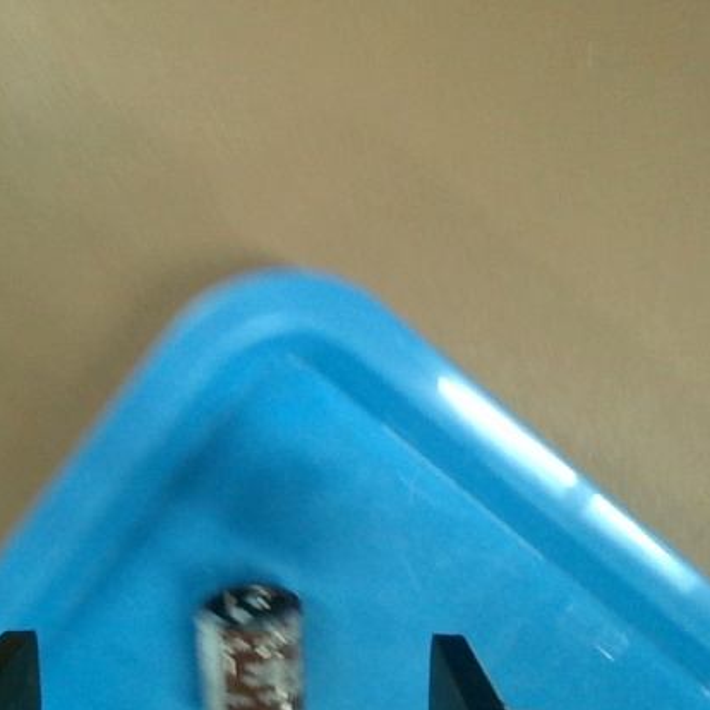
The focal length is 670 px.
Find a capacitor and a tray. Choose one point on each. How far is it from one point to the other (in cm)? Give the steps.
Capacitor: pixel (249, 625), depth ≈ 18.2 cm
Tray: pixel (292, 445), depth ≈ 19.5 cm
Difference in the image plane ≈ 5.0 cm
Depth difference = 19.5 − 18.2 = 1.3 cm
Distance = √(difference in the image plane² + depth difference²) = √(5.0² + 1.3²) = 5.2 cm
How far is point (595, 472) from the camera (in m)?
0.199
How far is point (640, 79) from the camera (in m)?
0.181
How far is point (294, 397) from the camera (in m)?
0.193
